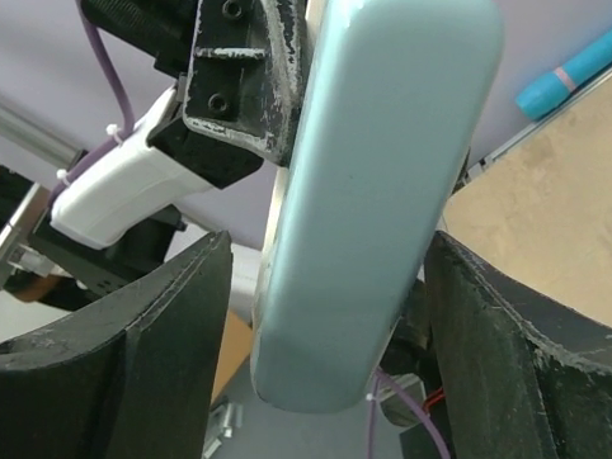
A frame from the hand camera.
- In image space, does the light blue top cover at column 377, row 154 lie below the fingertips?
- No.
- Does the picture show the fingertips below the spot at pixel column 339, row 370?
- No.
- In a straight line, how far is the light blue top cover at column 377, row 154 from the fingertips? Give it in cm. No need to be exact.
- ~6 centimeters.
